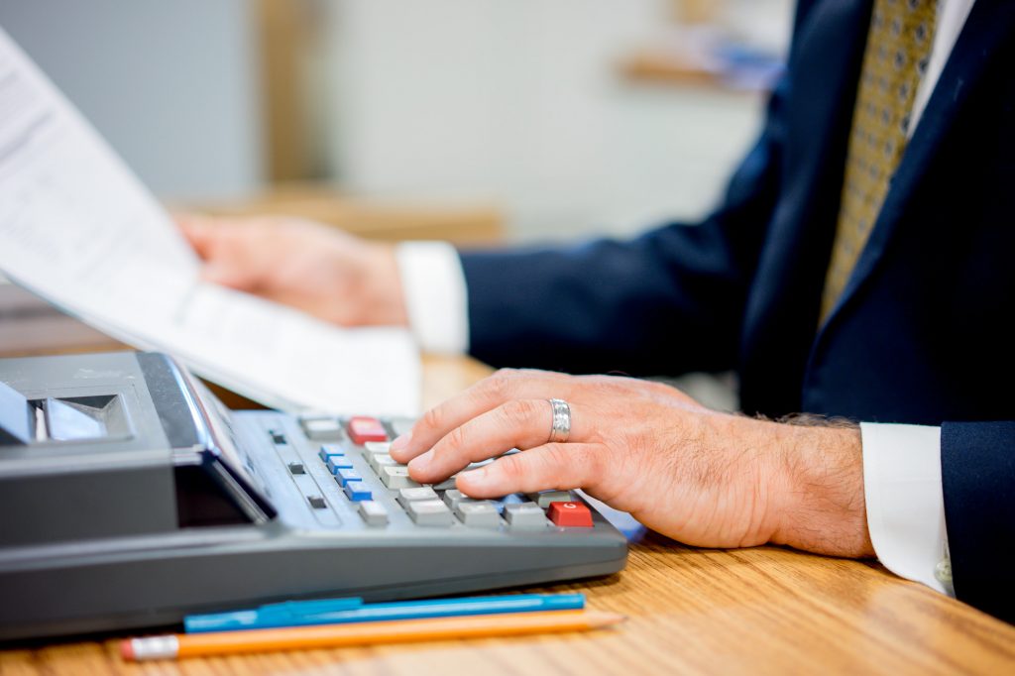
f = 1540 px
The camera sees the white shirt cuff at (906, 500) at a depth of 64.5 cm.
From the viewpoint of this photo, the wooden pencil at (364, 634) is 54.9 cm away.
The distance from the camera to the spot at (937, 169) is 75.7 cm.
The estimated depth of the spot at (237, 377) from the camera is 75.4 cm.
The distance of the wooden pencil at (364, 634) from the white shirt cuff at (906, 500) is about 24.1 cm.
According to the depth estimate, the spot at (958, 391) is 76.8 cm from the camera.
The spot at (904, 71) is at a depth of 83.3 cm.
